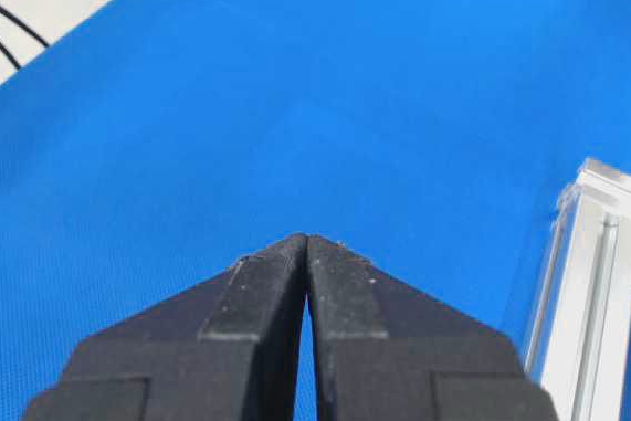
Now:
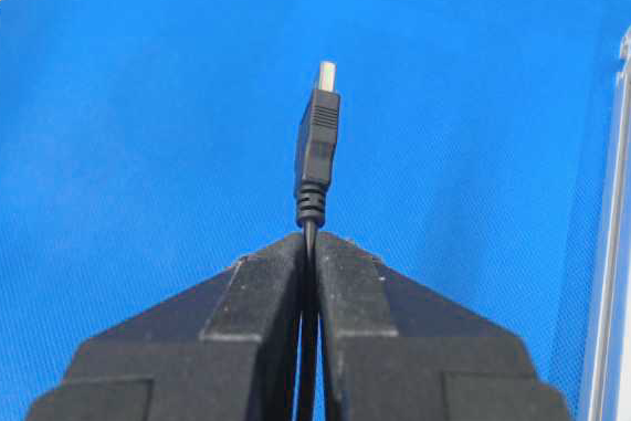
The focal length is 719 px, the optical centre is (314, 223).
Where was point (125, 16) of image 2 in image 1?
[131, 98]
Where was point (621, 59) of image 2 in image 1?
[557, 210]
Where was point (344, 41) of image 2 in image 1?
[319, 153]
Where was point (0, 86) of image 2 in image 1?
[6, 135]
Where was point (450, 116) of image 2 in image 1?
[403, 231]
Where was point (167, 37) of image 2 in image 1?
[164, 121]
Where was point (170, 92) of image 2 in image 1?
[159, 167]
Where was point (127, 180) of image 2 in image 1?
[106, 234]
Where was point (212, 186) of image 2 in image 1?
[182, 252]
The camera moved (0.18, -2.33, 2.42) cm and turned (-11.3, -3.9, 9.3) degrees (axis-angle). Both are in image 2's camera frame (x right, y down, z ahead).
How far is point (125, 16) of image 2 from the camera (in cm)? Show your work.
Match in image 1: (131, 98)
Lens distortion: small
With the camera's turn undone = (131, 98) rotated by (11.3, 3.9, -9.3) degrees = (144, -22)
Shift in y = -22 - 16 = -38 px
Pixels from centre = -22 - 223 = -245 px
Depth = (focal length * move down - pixels from centre * move ahead) / shift = (719 * (-2.33) - (-245) * 2.42) / (-38) = (-1675.27 - (-592.9)) / (-38) = -1082.37 / (-38) = 28.5 cm
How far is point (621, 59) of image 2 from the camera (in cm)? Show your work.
Match in image 1: (557, 210)
Lens distortion: small
With the camera's turn undone = (557, 210) rotated by (11.3, 3.9, -9.3) degrees = (603, 18)
Shift in y = 18 - 59 = -41 px
Pixels from centre = 18 - 223 = -205 px
Depth = (focal length * move down - pixels from centre * move ahead) / shift = (719 * (-2.33) - (-205) * 2.42) / (-41) = (-1675.27 - (-496.1)) / (-41) = -1179.17 / (-41) = 28.8 cm
